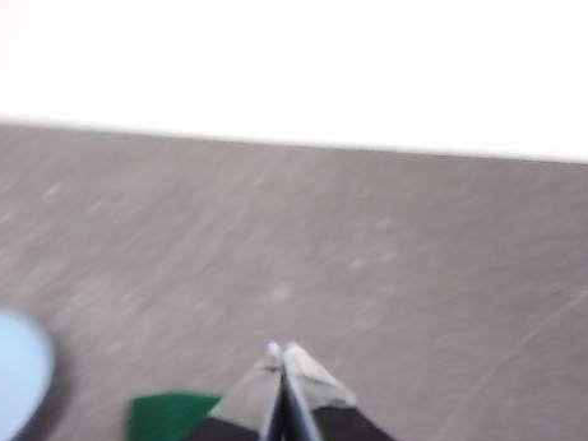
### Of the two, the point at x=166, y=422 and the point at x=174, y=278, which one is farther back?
The point at x=174, y=278.

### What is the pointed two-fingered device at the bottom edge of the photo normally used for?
It is used for grasping and picking up objects.

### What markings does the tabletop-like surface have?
Pale streaks and blotches on grey-brown

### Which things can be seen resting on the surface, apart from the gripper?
A light blue rounded object and a green object

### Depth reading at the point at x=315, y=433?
89 mm.

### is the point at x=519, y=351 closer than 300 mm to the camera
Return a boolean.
False

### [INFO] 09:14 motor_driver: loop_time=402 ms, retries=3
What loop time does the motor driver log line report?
The log line reports a loop time of 402 ms.

